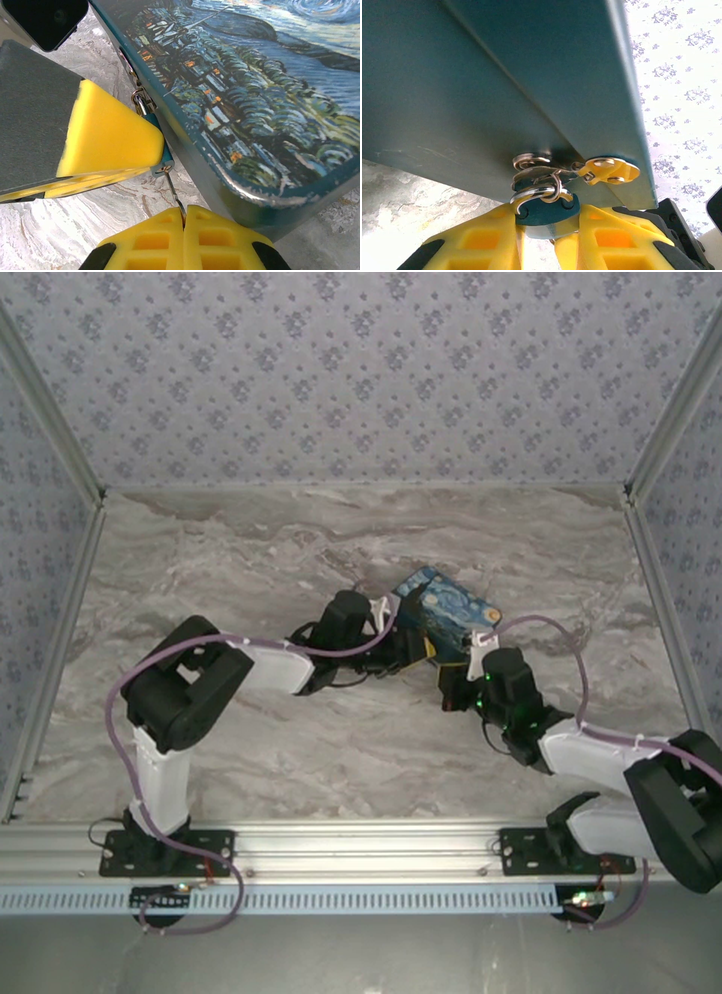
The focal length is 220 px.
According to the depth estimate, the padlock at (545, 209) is 8.1 centimetres from the camera.
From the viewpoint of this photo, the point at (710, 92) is 47.0 centimetres away.
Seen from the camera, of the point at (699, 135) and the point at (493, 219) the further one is the point at (699, 135).
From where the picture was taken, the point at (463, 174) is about 9.1 centimetres away.
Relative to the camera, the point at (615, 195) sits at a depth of 11.4 centimetres.
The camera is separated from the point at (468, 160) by 8.0 centimetres.
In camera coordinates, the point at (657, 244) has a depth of 6.0 centimetres.
